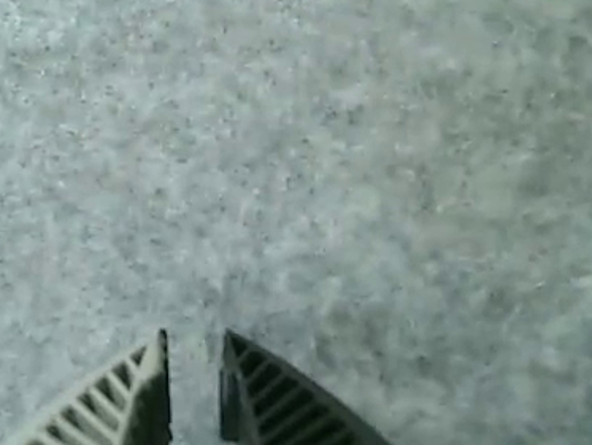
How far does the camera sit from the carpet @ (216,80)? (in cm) 17.0
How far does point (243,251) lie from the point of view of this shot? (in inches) 6.5
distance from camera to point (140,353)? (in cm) 12.1
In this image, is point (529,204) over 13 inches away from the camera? no
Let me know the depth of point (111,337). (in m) 0.160
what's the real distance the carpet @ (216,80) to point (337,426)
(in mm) 96
